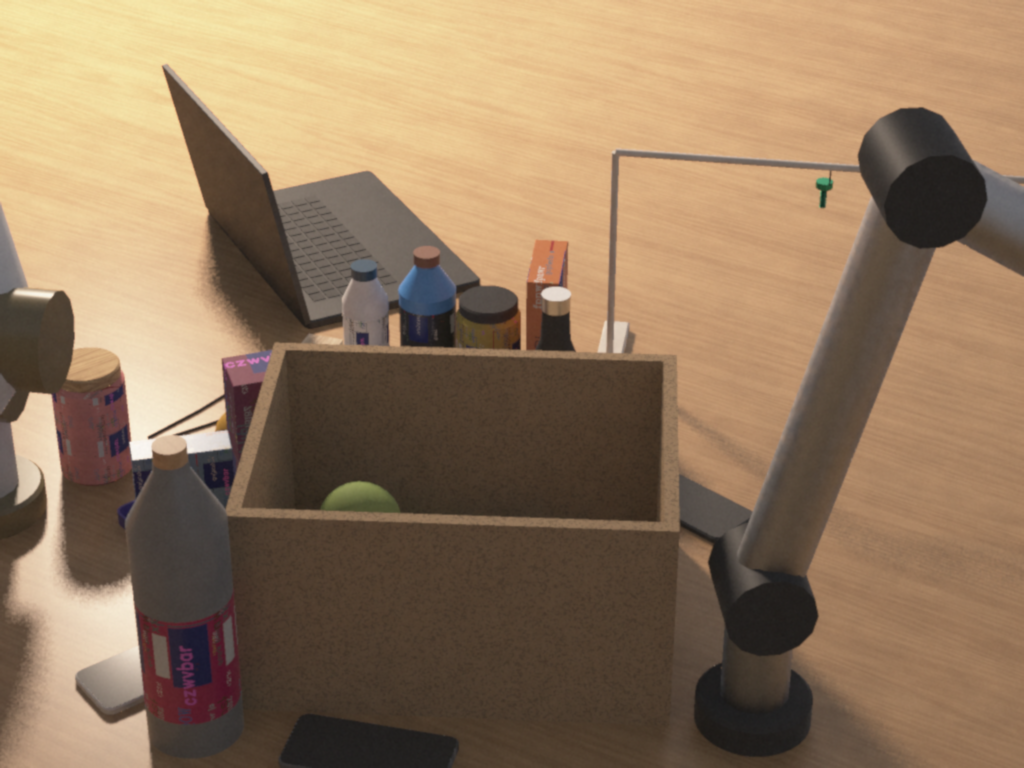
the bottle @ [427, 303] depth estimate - 2.5 m
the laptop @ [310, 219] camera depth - 2.9 m
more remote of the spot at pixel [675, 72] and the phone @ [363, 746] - The spot at pixel [675, 72]
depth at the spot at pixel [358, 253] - 2.8 m
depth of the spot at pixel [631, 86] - 3.3 m
